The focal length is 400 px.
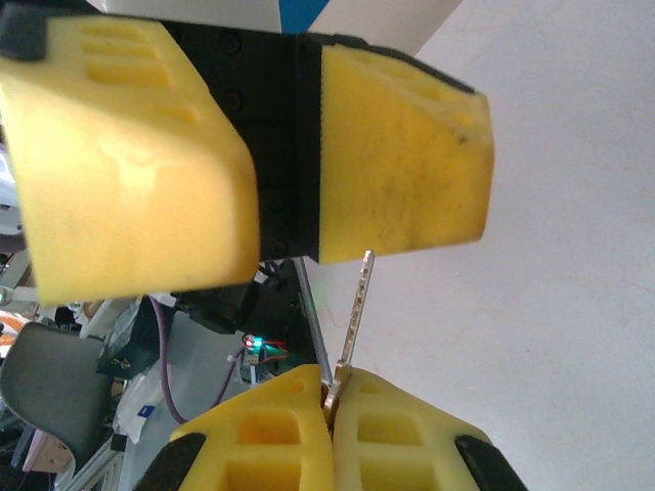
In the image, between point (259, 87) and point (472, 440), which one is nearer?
point (472, 440)

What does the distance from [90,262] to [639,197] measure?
12.67 inches

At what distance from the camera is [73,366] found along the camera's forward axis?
0.932 meters

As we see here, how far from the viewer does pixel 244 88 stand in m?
0.114

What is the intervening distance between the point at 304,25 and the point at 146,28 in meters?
0.596

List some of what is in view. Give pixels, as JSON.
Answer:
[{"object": "key", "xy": [354, 312]}]

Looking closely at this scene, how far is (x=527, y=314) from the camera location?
0.934 ft

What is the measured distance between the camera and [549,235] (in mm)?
300

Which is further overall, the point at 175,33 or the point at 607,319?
the point at 607,319

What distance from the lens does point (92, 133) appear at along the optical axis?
0.044 meters

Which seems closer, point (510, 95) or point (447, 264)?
point (447, 264)

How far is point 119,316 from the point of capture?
895 mm

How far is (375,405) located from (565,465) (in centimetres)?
22.4

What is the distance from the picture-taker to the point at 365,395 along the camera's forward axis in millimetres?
77

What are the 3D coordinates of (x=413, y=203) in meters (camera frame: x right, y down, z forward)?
(0.016, -0.007, 0.071)

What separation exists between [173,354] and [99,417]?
34.1 cm

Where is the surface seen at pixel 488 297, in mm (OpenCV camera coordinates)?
(130, 42, 315)

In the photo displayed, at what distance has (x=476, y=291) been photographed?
32.6cm
